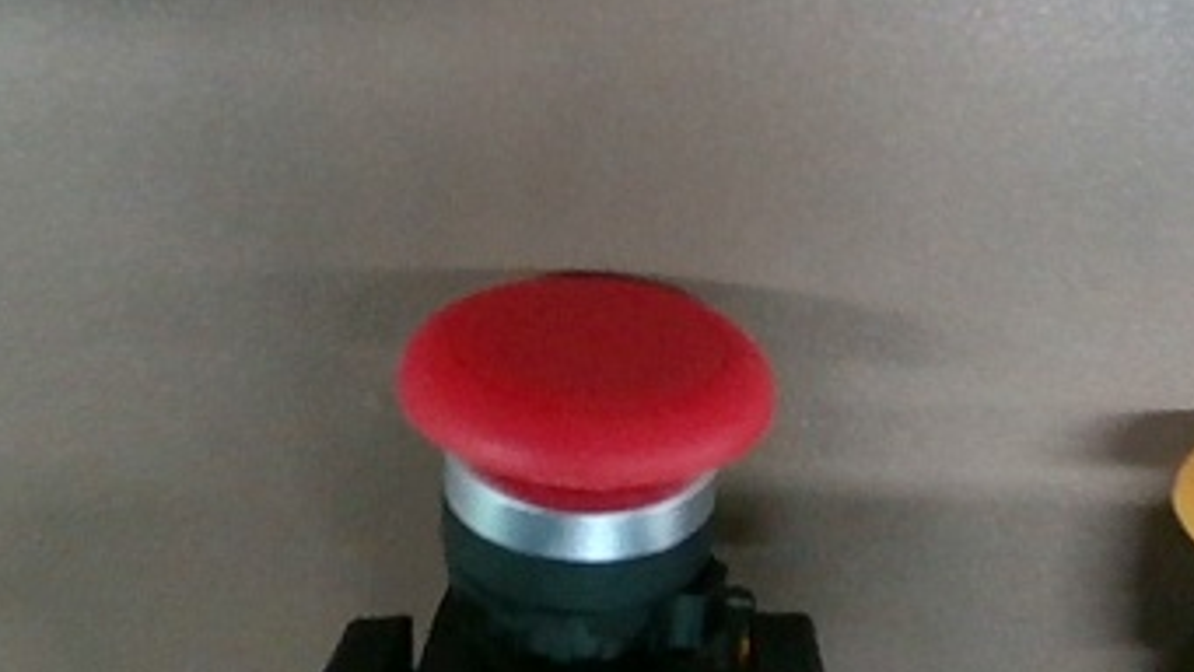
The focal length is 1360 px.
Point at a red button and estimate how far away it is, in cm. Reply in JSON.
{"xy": [582, 390], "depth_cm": 13.3}
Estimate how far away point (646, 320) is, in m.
0.147
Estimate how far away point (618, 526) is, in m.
0.133
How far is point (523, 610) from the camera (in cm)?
13.7
